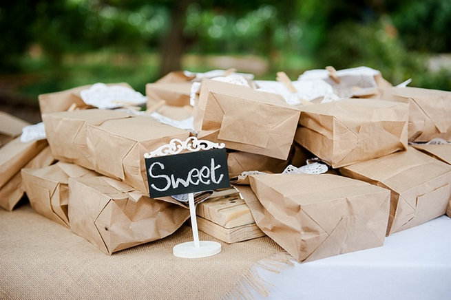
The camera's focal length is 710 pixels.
Q1. the white sign stand @ (196, 243) further than 200 centimetres from cam
A1. No

Q2. The brown paper bag @ (318, 212) is how far from the camera, in cm? Digits only.
A2. 85

Q3. is the white paper doily @ (111, 96) closer than 55 centimetres to the camera
A3. No

Q4. At what distance from the camera does the spot at pixel (103, 146) appear, in cm? Digits only.
A4. 96

Q5. From this vantage point, how far off is the spot at pixel (420, 168), in cm? Digits only.
A5. 99

